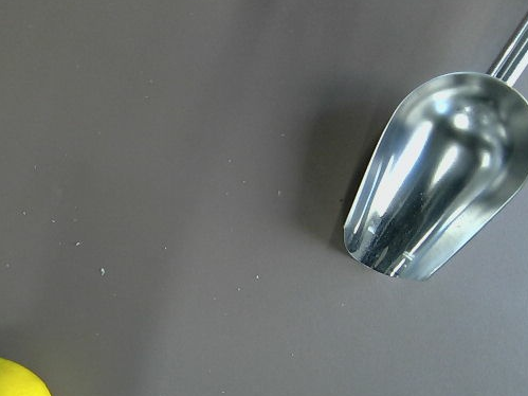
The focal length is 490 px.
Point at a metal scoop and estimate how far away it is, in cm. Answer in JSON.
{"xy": [440, 179], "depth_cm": 34.3}
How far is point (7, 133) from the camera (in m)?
0.366
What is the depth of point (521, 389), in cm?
35.7
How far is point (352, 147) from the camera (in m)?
0.364
